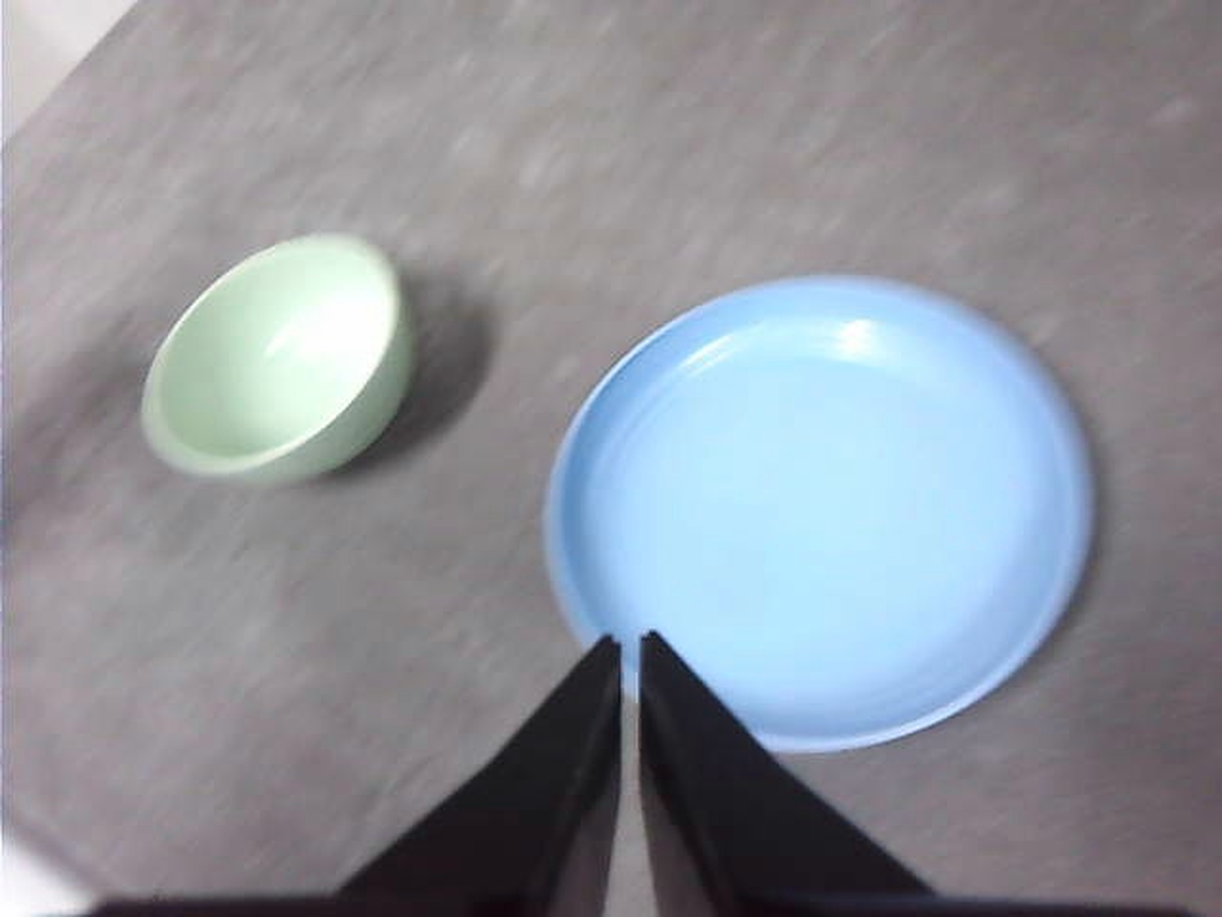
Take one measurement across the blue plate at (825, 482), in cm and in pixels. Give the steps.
True span ≈ 20.2 cm
Edges: (581, 409), (1063, 608)
Apparent span = √((1063 - 581)² + (608 - 409)²) = 521 px
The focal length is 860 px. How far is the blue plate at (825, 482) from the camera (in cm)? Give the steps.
Distance = focal length × true span / apparent span = 860 × 20.2 / 521 = 33.3 cm
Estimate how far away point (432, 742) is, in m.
0.352
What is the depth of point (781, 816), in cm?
7.6
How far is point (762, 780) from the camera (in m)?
0.082
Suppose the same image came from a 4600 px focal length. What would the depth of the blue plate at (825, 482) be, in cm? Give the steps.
Distance = focal length × true span / apparent span = 4600 × 20.2 / 521 = 178.3 cm
